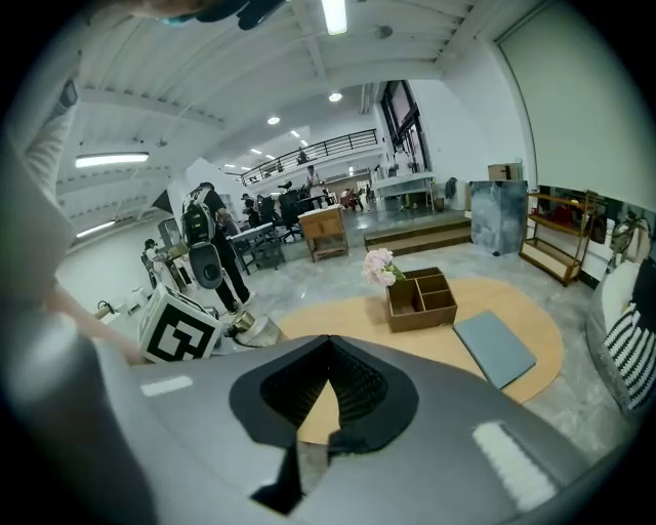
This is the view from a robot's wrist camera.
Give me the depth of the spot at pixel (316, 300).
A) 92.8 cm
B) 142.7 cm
B
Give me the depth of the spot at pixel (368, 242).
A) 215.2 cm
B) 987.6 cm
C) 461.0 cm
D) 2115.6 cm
A
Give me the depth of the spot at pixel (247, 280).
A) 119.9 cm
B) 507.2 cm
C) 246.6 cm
C
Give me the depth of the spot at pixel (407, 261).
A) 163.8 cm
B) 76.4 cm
A
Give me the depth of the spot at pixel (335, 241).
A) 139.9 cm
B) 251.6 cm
B
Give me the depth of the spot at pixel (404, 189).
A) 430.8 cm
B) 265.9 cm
B
